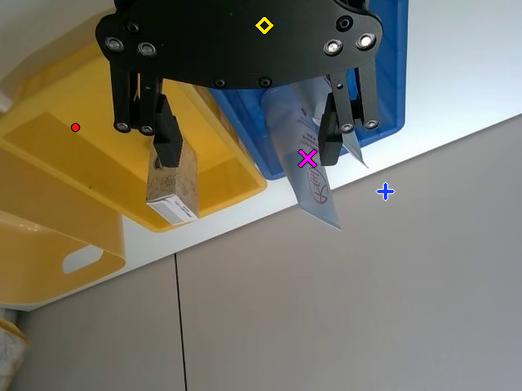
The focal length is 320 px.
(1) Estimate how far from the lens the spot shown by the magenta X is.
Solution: 28.7 centimetres
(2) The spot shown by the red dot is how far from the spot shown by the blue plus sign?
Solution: 45.7 centimetres
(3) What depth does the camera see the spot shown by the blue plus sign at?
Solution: 53.4 centimetres
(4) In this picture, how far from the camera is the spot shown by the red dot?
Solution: 36.0 centimetres
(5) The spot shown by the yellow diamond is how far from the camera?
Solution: 10.3 centimetres
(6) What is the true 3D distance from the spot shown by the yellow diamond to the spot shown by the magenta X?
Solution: 18.9 centimetres
